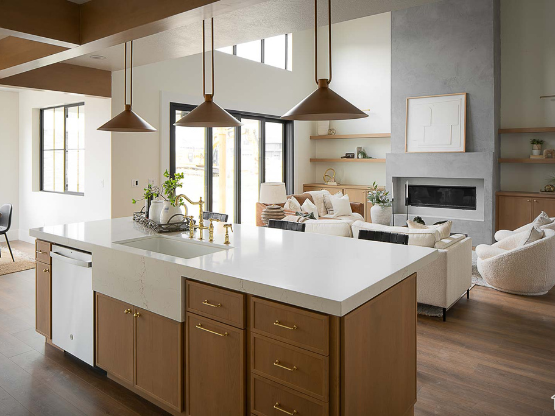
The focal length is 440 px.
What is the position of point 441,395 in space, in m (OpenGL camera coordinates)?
(0.97, -1.12, -2.64)

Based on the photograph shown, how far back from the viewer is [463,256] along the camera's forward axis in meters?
4.23

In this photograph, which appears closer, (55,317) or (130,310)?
(130,310)

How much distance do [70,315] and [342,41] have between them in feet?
27.5

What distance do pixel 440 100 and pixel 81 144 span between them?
580 centimetres

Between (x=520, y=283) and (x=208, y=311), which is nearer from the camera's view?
(x=208, y=311)

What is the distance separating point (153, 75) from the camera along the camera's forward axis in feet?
19.8

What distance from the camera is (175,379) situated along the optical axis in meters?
2.26

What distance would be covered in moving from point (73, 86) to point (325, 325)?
4.59m

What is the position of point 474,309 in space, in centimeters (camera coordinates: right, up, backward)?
(186, -96, -420)

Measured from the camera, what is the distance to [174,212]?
327 centimetres

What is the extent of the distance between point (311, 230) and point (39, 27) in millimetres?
2958

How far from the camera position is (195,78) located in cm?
669

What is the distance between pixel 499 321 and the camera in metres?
3.89

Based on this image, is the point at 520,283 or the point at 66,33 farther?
the point at 520,283

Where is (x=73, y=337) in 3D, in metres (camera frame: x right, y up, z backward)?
(-1.39, -0.88, -2.96)

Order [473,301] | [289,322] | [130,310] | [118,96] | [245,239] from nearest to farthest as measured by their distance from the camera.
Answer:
1. [289,322]
2. [130,310]
3. [245,239]
4. [473,301]
5. [118,96]

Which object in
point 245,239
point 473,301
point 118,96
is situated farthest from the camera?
point 118,96

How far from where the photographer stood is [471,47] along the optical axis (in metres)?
7.21

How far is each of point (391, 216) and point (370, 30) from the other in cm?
431

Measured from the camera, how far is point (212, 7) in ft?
7.85

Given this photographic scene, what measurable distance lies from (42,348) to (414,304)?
2718 millimetres

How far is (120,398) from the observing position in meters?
2.58
